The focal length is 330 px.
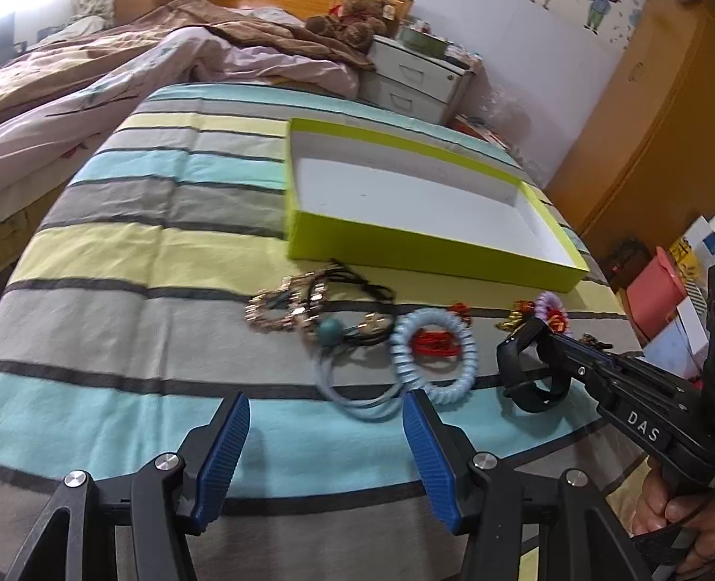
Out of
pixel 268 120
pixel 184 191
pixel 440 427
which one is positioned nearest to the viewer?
pixel 440 427

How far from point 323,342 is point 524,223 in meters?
0.30

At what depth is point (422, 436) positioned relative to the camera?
0.10 meters

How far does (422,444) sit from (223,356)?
3.78 inches

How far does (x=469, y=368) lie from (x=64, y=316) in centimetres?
21.6

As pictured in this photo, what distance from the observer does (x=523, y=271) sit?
0.24m

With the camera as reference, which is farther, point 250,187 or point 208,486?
point 250,187

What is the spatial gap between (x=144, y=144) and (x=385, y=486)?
1.020 feet

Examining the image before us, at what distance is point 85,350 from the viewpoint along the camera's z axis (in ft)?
0.37

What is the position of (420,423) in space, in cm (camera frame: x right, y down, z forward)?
(2.1, 4.2, 9.9)

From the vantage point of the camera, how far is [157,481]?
0.06m

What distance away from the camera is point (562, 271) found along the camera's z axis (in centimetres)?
25.2

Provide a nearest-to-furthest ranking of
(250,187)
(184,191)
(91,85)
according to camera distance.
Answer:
(184,191) < (250,187) < (91,85)

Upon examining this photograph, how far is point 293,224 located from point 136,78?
590 millimetres

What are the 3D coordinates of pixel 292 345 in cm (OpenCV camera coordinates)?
(-3.2, 2.7, 15.6)

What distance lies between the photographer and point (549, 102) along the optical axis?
1278 millimetres

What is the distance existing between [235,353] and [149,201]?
126mm

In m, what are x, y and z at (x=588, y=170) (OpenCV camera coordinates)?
(0.908, -0.476, 0.994)

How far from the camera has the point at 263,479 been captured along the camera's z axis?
0.362 ft

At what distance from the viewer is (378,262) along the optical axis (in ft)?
0.68

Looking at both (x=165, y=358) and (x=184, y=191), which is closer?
(x=165, y=358)

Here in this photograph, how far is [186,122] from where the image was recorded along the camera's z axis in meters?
0.27

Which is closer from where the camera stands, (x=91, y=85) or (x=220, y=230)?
(x=220, y=230)
